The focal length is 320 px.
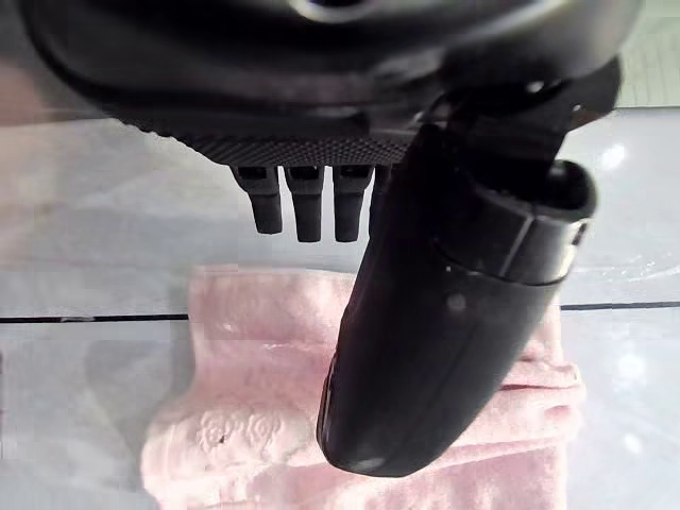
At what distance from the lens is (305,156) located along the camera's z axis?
3.00 inches

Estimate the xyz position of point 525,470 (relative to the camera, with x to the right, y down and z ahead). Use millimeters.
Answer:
(148, 174, 282)

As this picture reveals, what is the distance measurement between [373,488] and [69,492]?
1.033 ft

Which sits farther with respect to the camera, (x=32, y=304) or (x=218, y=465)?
(x=32, y=304)

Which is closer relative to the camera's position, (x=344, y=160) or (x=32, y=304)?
(x=344, y=160)

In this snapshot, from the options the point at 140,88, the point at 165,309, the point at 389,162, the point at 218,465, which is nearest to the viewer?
the point at 140,88

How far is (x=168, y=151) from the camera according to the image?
35.1cm

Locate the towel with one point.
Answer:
(254,426)

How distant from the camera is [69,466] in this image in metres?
0.33

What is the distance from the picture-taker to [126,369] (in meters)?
0.34

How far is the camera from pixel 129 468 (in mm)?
328

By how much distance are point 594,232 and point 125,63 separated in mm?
429

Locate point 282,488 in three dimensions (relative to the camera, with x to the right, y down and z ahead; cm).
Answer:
(-6.4, 19.1, 28.4)

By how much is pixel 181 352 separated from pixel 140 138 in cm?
23.4

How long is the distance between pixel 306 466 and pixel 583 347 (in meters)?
0.31

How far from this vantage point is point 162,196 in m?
0.35

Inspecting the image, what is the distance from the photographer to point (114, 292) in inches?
13.36

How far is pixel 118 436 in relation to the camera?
1.085 feet
